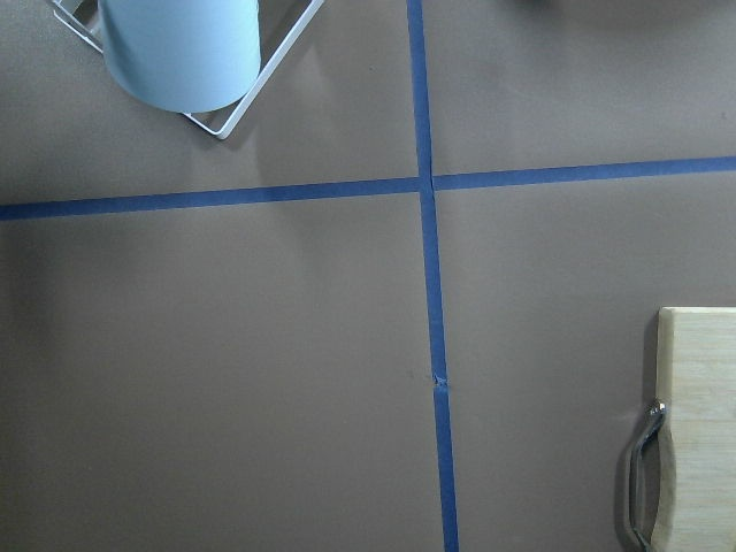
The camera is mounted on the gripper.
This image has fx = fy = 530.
Quick one: depth of the surface at [536, 400]? Measure in cm.
36.2 centimetres

What's the camera depth reading for the surface at [656, 236]? Measure in cm.
36.2 centimetres

Which one is less deep in the scene, the surface at [136, 47] or the surface at [161, 451]?
The surface at [136, 47]

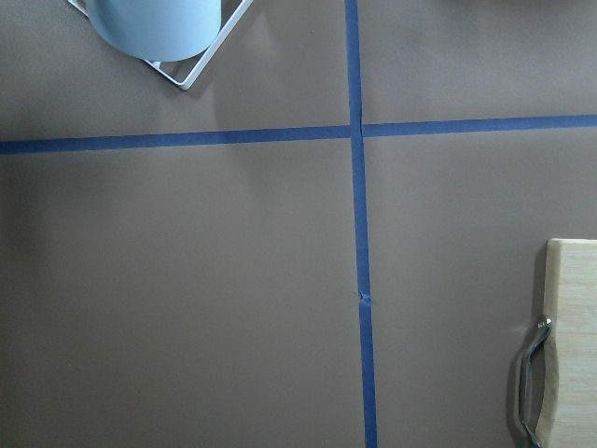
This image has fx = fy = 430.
Quick one: depth of the surface at [289, 401]? Measure in cm.
35.2 centimetres

What's the camera depth reading for the surface at [546, 309]? Measure in cm.
35.0 centimetres

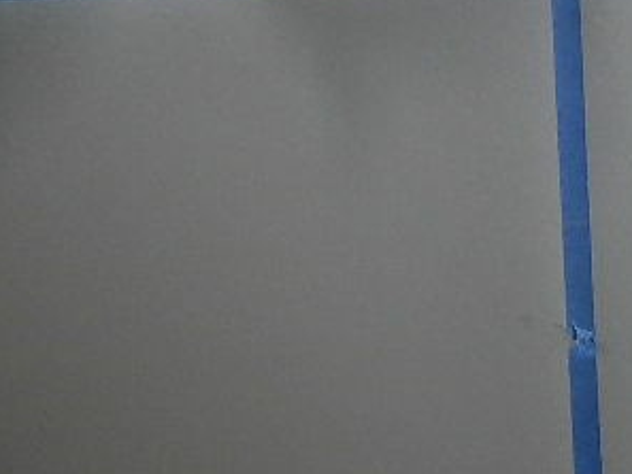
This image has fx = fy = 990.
Quick one: depth of the surface at [447, 83]? Measure in cm.
33.9 centimetres

What's the camera depth reading for the surface at [118, 305]? Measure in cm.
35.8 centimetres

